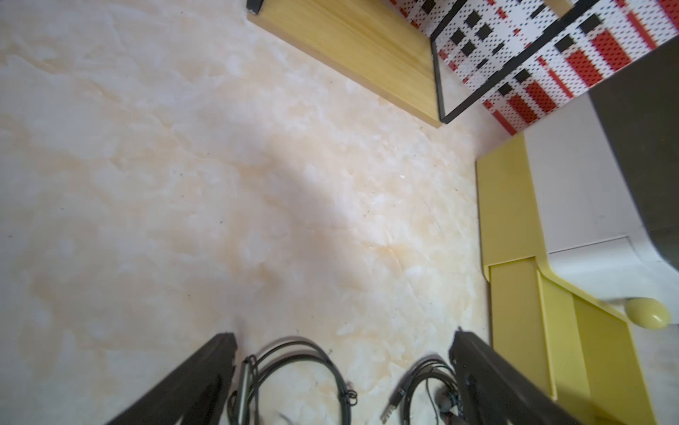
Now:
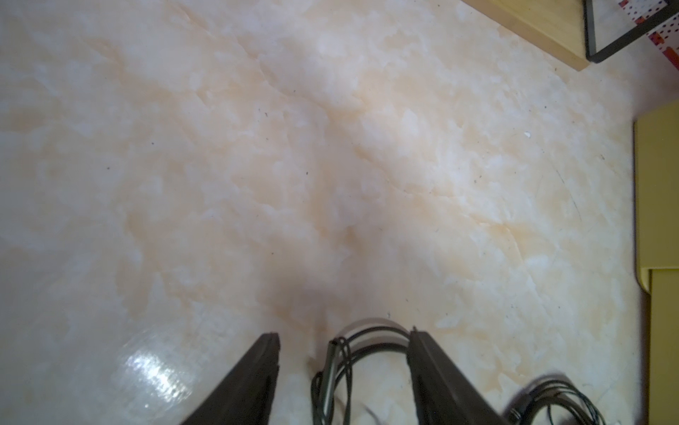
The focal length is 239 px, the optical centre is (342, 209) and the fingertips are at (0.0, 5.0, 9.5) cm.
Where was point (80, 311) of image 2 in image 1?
out of view
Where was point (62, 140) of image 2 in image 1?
out of view
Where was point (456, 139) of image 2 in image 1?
[348, 184]
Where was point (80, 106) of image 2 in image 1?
out of view
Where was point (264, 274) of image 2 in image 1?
[181, 314]
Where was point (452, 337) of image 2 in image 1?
[350, 340]
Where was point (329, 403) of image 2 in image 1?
[243, 415]
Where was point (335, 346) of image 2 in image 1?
[246, 364]
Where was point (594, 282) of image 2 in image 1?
[454, 280]
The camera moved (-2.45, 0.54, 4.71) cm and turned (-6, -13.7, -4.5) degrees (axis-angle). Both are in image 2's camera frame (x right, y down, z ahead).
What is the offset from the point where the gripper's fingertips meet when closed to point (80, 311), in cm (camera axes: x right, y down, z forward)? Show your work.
Match in image 1: out of view, so can't triangulate
Depth ≈ 11.1 cm
Right of the camera ≈ -12.3 cm
Down from the camera ≈ 4.4 cm
From the fingertips = (right, down, depth) - fingertips = (-12.3, 4.4, 11.1) - (0.0, 5.0, 9.5) = (-12.3, -0.6, 1.6) cm
Would the fingertips close on that exact spot? no
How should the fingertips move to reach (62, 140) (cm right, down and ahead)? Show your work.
Match in image 1: out of view, so can't triangulate
Depth ≈ 12.4 cm
Right of the camera ≈ -14.6 cm
Down from the camera ≈ -3.4 cm
From the fingertips = (right, down, depth) - fingertips = (-14.6, -3.4, 12.4) - (0.0, 5.0, 9.5) = (-14.6, -8.4, 2.9) cm
Would the fingertips close on that exact spot? no
